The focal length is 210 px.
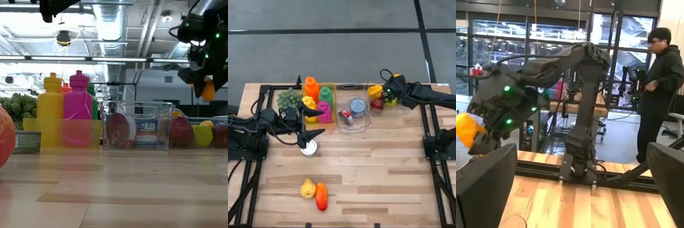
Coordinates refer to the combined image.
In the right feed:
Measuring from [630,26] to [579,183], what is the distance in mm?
4038

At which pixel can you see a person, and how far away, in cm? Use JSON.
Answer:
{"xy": [660, 88], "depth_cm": 183.7}

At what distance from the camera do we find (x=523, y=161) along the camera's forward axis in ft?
2.441

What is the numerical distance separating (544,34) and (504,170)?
4661mm

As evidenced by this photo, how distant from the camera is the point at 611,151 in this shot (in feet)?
9.541

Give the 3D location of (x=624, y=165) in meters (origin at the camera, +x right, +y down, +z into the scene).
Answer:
(0.216, 0.204, 0.822)

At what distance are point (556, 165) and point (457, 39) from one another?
494.8cm

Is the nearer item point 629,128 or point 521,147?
point 521,147

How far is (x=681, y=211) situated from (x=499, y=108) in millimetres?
372

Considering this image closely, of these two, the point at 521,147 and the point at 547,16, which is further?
the point at 547,16

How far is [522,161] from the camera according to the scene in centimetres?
73.9

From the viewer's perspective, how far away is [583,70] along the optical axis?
61.1 centimetres

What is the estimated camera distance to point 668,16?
142.30 inches

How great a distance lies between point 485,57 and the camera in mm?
4628

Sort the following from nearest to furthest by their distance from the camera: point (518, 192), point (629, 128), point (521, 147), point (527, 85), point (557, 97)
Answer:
point (527, 85) < point (518, 192) < point (557, 97) < point (521, 147) < point (629, 128)

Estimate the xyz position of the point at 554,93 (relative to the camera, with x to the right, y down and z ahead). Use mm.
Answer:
(-170, -223, 2233)

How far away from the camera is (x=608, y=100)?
2120 millimetres

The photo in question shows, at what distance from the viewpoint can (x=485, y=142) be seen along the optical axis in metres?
0.379
